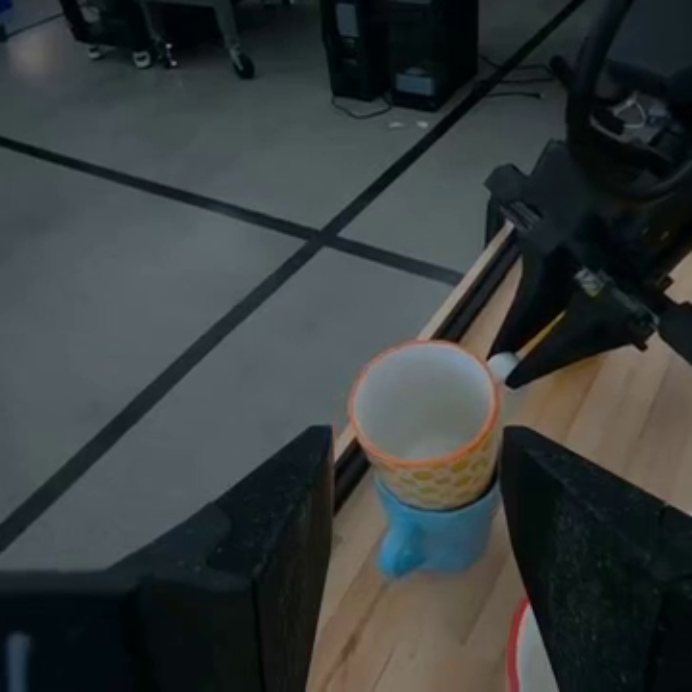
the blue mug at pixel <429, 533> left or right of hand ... Right.
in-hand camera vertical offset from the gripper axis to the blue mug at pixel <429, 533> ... Down by 19.1 centimeters.
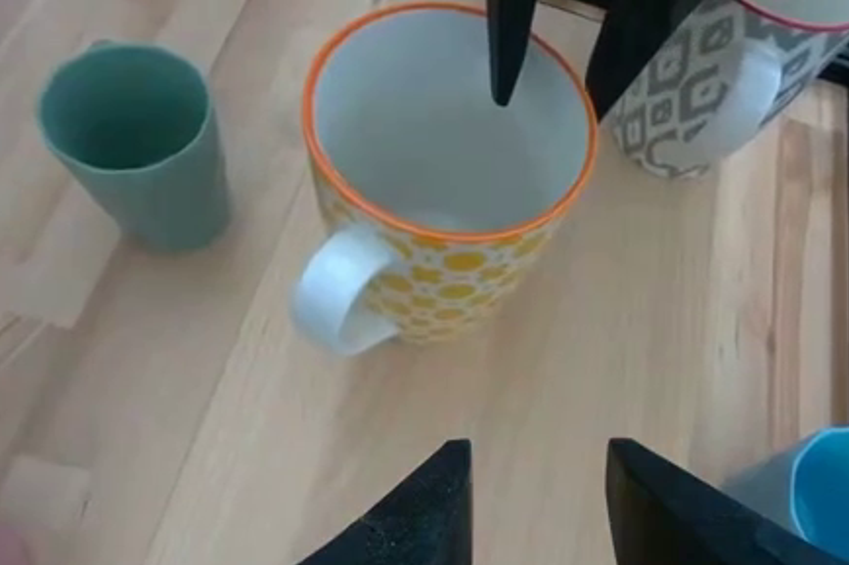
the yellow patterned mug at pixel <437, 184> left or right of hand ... Left.
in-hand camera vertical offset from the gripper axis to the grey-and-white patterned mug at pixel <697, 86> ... Up by 6.6 centimeters.
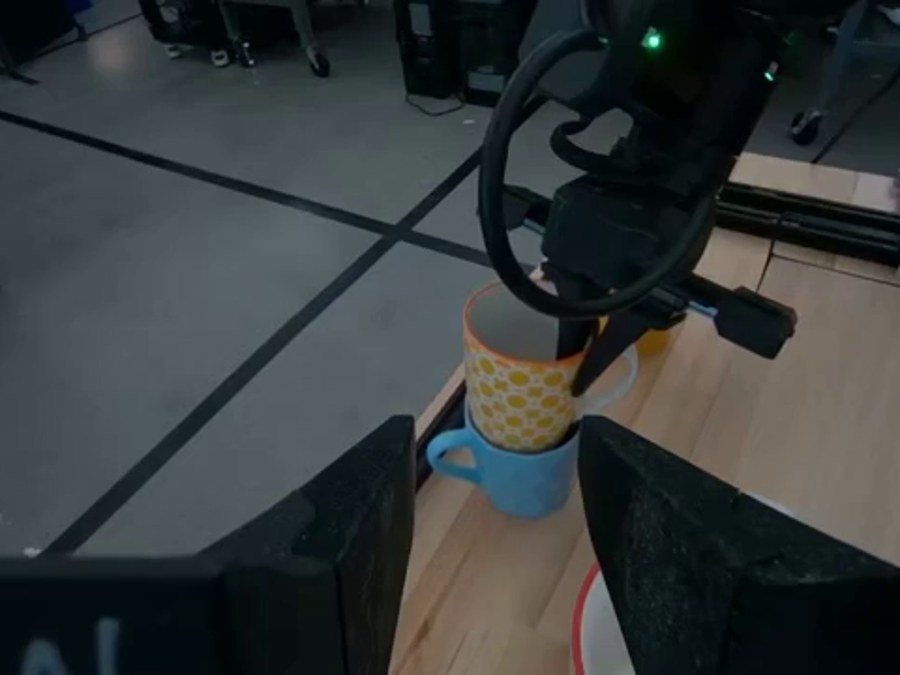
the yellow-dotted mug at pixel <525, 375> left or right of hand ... Right.
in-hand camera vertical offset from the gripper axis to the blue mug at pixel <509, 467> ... Down by 16.7 centimeters.
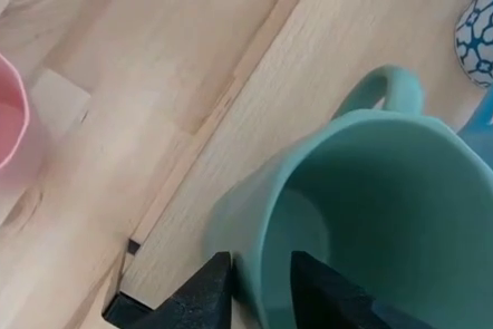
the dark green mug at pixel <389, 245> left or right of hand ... Right.
